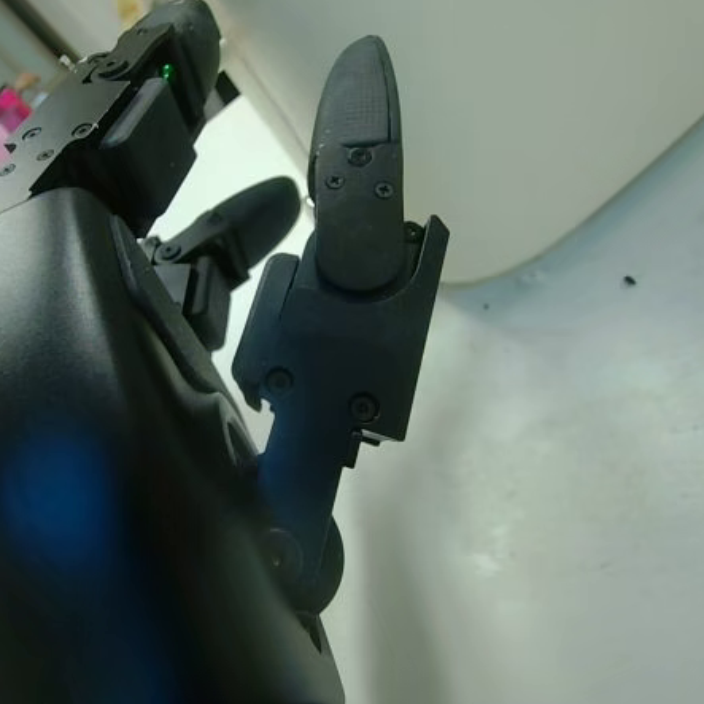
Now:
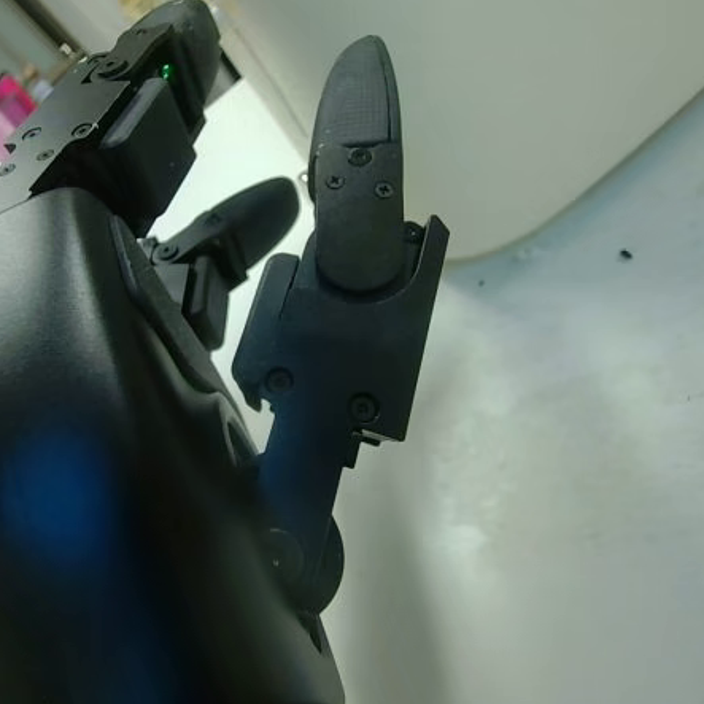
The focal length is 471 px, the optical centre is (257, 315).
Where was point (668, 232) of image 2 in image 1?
[670, 259]
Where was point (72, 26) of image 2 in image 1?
[71, 38]
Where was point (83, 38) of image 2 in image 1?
[82, 50]
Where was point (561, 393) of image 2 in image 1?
[568, 419]
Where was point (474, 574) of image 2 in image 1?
[485, 602]
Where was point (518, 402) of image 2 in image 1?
[526, 428]
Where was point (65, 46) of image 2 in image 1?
[65, 58]
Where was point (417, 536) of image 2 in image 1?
[427, 563]
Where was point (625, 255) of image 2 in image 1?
[629, 281]
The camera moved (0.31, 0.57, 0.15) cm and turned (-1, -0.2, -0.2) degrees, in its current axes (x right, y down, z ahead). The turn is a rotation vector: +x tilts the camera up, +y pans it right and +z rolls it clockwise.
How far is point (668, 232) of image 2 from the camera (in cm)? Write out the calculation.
Match in image 1: (670, 259)
Lens distortion: small
Corrected for the turn = (670, 259) rotated by (1, 0.2, 0.2) degrees = (674, 252)
Shift in y = 252 − 232 = 20 px
Pixels from centre = 252 − 315 = -63 px
Depth = (focal length × move down − pixels from centre × move ahead) / shift = (471 × 0.57 − (-63) × 0.15) / 20 = (268.47 − (-9.45)) / 20 = 277.92 / 20 = 13.9 cm
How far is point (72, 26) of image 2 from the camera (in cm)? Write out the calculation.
Match in image 1: (71, 38)
Lens distortion: small
Corrected for the turn = (71, 38) rotated by (1, 0.2, 0.2) degrees = (72, 27)
Shift in y = 27 − 26 = 1 px, too small to triangulate
Depth by eye ≈ 294.7 cm
